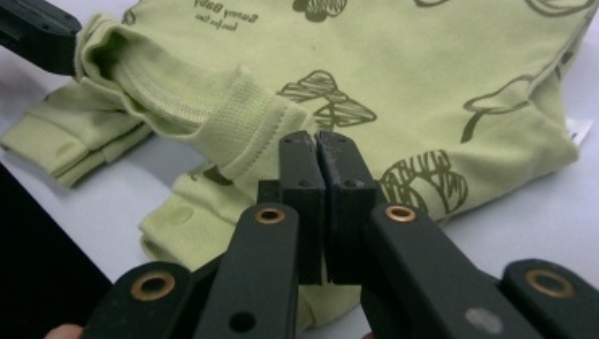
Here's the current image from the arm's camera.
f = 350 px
depth check: the point at 92,99 vs the point at 439,199, which is farther
The point at 92,99 is deeper.
I'd like the distance from the camera to the point at 76,155. Round it.
Depth: 16 centimetres.
What depth would a depth sensor at the camera report for the point at 220,152? Round it.
The camera is 12 centimetres from the point at 220,152.
What's the distance from my viewpoint to the point at 52,100? Round it.
It's roughly 19 centimetres from the lens.
